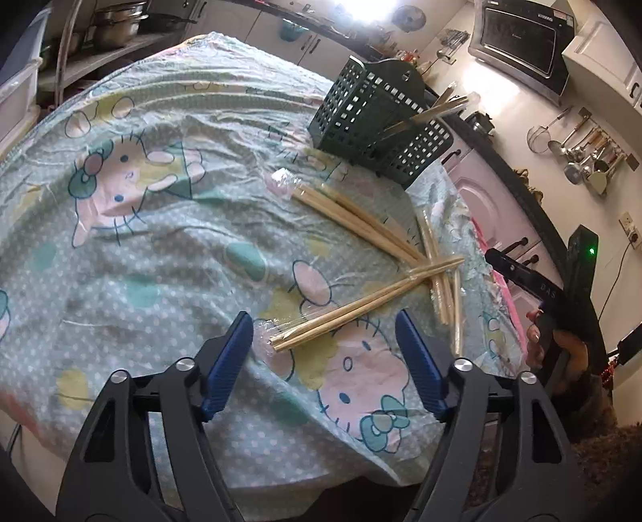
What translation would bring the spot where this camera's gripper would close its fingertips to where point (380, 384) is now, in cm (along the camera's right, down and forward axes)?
(4.2, 5.4, 2.0)

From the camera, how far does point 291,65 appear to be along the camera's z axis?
53.8 centimetres

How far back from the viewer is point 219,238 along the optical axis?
0.149 metres

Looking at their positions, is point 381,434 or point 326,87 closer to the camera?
point 381,434

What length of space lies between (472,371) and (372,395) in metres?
0.095

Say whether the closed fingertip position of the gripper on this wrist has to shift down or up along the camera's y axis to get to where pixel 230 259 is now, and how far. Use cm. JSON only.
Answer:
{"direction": "up", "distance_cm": 3.3}

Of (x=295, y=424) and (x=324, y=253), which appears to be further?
(x=324, y=253)

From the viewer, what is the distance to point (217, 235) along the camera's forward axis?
150mm

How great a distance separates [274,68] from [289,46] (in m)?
1.226

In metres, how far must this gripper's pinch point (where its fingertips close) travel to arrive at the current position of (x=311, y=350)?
0.026

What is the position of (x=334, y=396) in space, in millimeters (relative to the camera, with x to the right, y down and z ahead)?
(9, 84, 131)

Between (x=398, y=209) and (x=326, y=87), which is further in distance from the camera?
(x=326, y=87)

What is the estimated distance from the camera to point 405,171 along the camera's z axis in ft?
1.151

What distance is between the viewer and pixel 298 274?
6.59 inches

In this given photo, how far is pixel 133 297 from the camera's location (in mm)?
102

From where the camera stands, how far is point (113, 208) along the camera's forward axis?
114mm

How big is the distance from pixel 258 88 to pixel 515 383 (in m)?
0.435

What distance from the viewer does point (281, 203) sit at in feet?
0.645

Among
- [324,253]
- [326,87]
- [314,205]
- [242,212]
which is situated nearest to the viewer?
[242,212]

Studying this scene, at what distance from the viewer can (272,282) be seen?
0.501ft

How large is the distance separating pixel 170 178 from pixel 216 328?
11.6cm

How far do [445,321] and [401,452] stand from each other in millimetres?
121

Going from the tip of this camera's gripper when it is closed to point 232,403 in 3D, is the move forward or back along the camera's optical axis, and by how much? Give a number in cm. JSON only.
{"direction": "back", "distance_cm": 3.1}

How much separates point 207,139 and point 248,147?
1.64 inches

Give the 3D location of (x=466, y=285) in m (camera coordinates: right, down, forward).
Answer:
(0.205, 0.042, 0.304)

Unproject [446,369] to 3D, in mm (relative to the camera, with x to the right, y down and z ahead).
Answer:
(43, 39, 71)

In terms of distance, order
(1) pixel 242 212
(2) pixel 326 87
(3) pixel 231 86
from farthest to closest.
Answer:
1. (2) pixel 326 87
2. (3) pixel 231 86
3. (1) pixel 242 212
